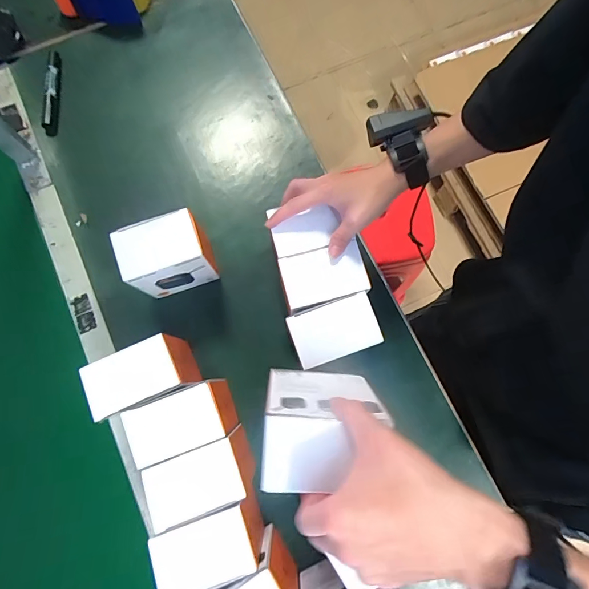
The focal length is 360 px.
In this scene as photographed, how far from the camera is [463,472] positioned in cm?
49.6

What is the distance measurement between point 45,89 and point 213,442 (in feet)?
1.98

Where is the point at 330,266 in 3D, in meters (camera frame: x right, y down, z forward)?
(0.043, -0.033, 0.433)

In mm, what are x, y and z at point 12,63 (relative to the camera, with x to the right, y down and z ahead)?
(-479, -393, 617)

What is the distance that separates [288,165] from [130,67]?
1.038 feet

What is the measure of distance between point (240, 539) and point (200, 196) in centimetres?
45.9

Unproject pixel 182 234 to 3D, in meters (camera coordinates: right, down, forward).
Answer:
(-0.134, -0.072, 0.437)

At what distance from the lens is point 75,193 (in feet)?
1.84

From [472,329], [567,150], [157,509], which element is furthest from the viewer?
[472,329]

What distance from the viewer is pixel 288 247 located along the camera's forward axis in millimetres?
443

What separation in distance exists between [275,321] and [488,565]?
0.43 metres

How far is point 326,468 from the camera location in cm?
28.5

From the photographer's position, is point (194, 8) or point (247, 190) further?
point (194, 8)

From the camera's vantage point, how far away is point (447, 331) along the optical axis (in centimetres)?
50.6

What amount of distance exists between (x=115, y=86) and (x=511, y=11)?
5.612ft

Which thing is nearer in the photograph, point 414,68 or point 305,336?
point 305,336

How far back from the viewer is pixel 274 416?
0.28 metres

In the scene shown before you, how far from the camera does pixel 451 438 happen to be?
511 millimetres

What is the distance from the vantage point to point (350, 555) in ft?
0.74

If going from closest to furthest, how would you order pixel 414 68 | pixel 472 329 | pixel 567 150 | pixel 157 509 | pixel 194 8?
pixel 567 150 < pixel 157 509 < pixel 472 329 < pixel 194 8 < pixel 414 68

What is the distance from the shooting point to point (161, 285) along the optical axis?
0.49m

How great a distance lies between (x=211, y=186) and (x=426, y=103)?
3.471 feet

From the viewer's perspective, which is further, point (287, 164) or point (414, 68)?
point (414, 68)
